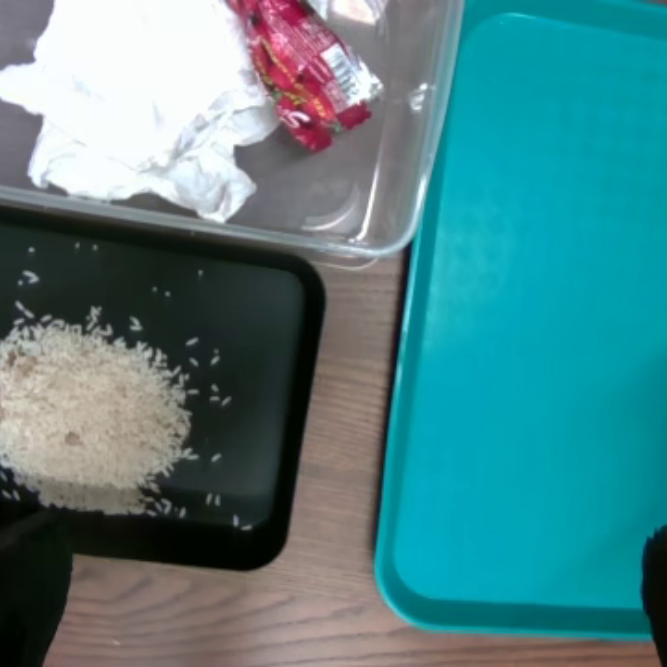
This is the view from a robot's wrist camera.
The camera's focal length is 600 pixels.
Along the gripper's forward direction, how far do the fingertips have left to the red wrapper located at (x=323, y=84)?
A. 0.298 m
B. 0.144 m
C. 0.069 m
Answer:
A
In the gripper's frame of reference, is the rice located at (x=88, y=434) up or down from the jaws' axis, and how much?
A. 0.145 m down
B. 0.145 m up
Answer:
A
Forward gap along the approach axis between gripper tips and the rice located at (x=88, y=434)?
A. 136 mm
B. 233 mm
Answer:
B
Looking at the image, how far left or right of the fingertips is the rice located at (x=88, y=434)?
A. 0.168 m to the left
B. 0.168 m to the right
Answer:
A
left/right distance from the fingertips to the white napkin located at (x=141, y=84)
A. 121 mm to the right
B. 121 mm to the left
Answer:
B
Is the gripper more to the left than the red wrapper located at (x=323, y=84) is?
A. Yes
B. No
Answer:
B
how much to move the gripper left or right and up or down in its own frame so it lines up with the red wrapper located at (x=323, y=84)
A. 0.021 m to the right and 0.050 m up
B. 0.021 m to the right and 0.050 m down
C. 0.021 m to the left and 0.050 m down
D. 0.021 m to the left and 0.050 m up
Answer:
D
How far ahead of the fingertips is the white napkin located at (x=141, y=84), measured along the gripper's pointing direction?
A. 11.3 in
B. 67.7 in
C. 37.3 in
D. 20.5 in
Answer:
A
